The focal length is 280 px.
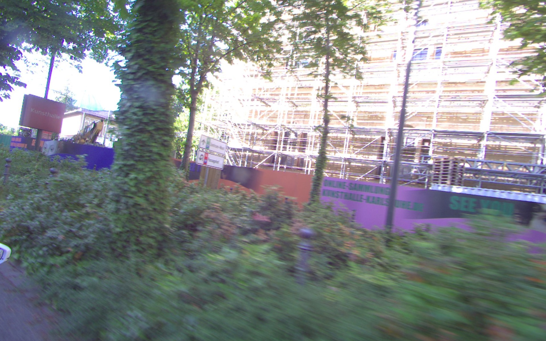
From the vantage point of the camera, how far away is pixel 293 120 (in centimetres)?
2135

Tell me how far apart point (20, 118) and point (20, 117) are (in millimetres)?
102

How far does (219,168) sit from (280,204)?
689 cm

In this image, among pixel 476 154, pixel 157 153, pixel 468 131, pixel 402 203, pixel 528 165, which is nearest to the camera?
pixel 157 153

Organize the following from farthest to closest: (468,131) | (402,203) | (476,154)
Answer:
(476,154) > (468,131) > (402,203)

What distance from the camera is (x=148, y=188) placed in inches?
130

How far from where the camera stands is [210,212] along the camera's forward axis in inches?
200

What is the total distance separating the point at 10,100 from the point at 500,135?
2225 cm

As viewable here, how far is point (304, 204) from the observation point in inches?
330

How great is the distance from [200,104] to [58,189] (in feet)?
27.6

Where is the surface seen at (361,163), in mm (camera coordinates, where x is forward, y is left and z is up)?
(19836, -6168, 1014)

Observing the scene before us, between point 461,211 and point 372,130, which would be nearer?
point 461,211

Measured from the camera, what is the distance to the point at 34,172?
7830mm

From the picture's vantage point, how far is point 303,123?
22911 millimetres

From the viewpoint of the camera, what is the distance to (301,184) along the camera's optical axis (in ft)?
32.7

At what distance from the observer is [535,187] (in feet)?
47.3

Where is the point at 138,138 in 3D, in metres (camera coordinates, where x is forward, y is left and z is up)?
(3.32, 1.61, 0.45)

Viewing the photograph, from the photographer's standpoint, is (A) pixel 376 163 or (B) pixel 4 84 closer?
(B) pixel 4 84

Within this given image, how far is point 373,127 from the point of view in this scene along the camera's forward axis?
17.9 meters

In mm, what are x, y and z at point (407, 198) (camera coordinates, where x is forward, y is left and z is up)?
(8238, -3903, -564)

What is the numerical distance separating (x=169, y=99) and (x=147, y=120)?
0.42 m

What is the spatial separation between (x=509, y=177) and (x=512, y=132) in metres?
2.30

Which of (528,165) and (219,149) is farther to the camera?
(528,165)
